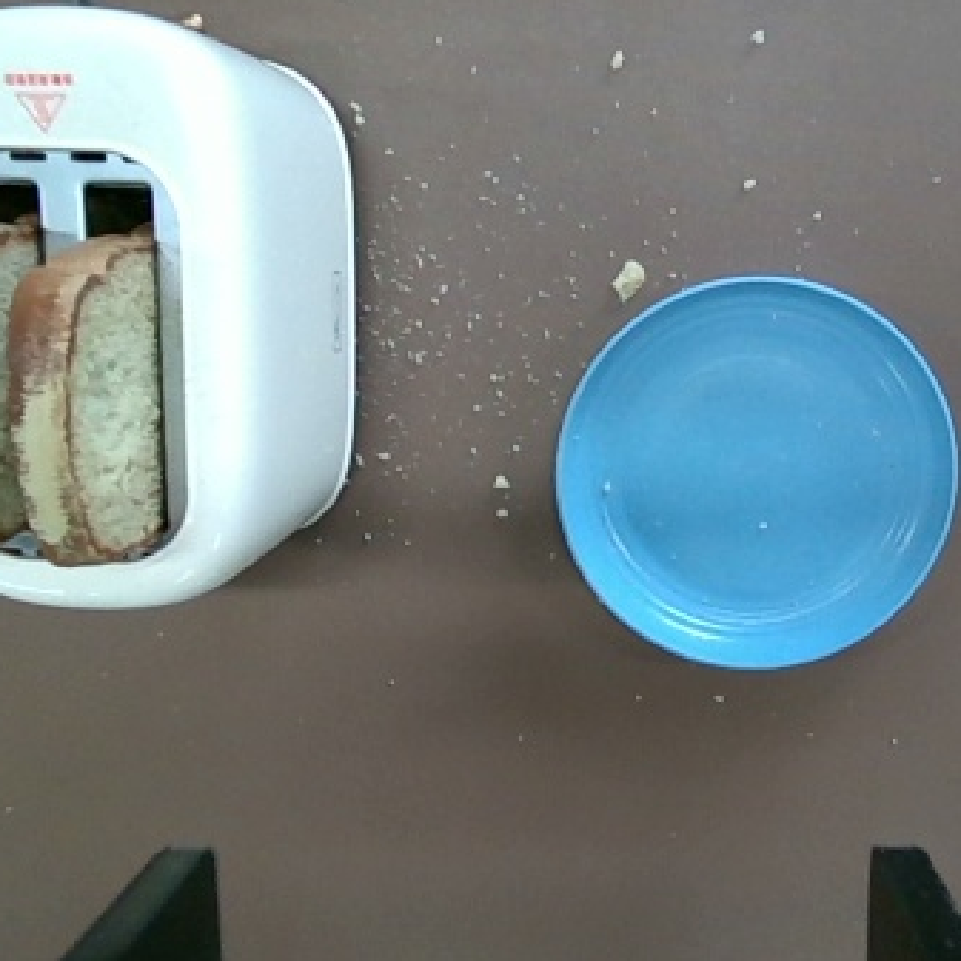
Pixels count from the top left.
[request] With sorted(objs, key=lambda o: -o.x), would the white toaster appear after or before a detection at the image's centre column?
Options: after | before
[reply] after
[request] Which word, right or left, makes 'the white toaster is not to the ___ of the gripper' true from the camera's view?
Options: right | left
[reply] right
